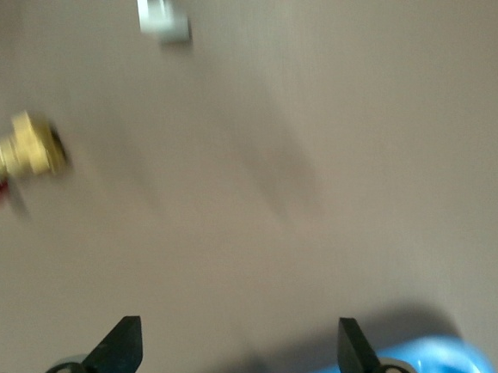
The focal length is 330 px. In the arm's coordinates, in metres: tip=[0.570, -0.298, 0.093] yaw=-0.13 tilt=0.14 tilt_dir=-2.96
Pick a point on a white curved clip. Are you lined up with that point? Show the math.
White curved clip: pixel (163, 21)
Spot straight below the gripper: (264, 272)
Error right in the picture ≈ -0.062 m
Error up in the picture ≈ 0.183 m
Picture right, in the arm's axes = (cos(yaw), sin(yaw)) = (cos(-0.13), sin(-0.13)) = (0.992, -0.130)
Picture up, in the arm's axes = (-sin(yaw), cos(yaw)) = (0.130, 0.992)
Move = error right * picture right + error up * picture up = -0.062 * (0.992, -0.130) + 0.183 * (0.130, 0.992) = (-0.038, 0.190) m
Goal = tip + move = (0.570, -0.298) + (-0.038, 0.190) = (0.532, -0.108) m
Distance to move = sqrt((-0.038)^2 + 0.190^2) = 0.194 m
Lined up (within 0.02 m)? 0.194 >= 0.02, so no
